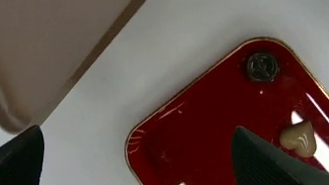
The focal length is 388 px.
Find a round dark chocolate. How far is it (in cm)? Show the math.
Position in the image: (260, 65)
Edge pixels: (246, 67), (278, 67)
Size in the image = 278 - 246 = 32 px
Real size ≈ 2.4 cm
Depth = focal length · real size / size in the image = 388 · 2.4 / 32 = 29.1 cm
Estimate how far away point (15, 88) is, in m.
0.228
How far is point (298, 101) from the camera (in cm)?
30.7
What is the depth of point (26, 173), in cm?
12.7
